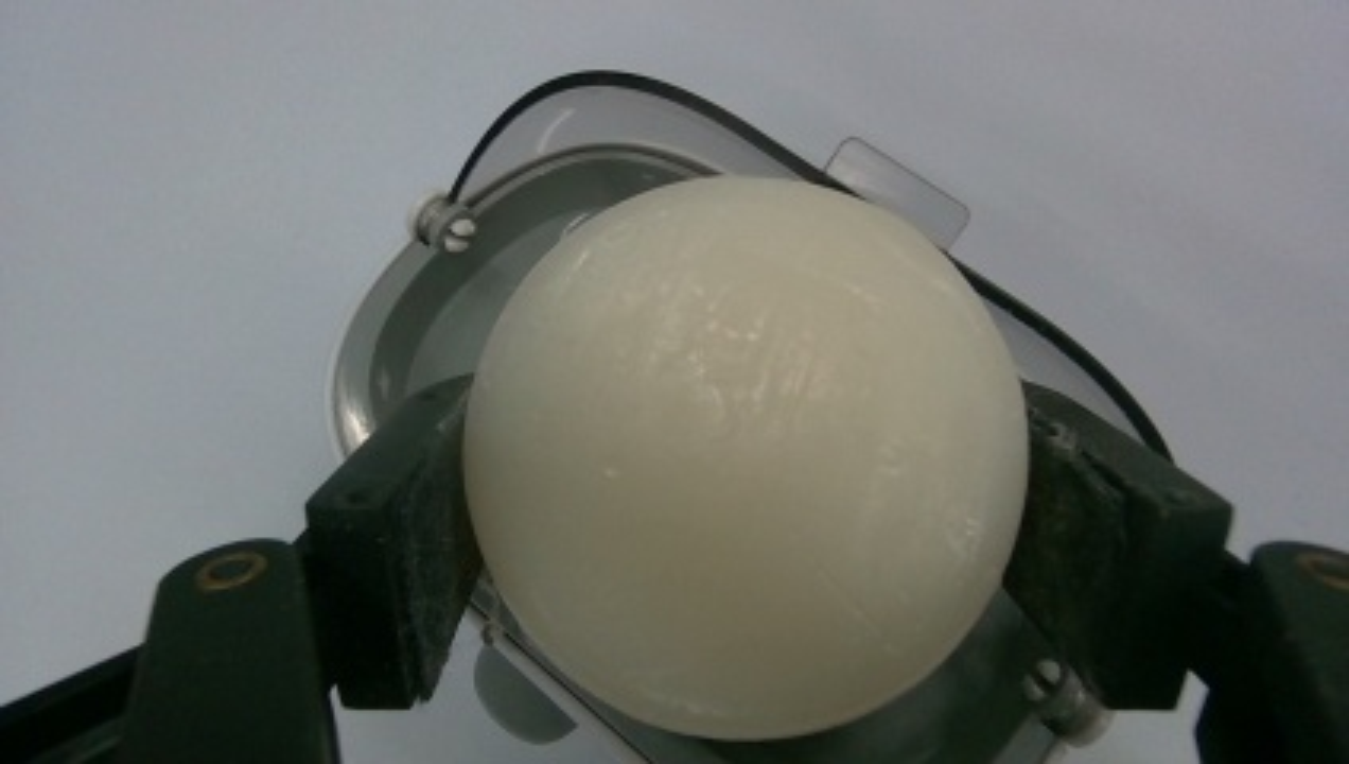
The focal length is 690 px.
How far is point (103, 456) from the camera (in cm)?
17.4
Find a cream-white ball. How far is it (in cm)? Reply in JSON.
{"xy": [742, 456], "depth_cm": 7.0}
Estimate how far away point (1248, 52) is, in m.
0.153
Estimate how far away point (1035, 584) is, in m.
0.081
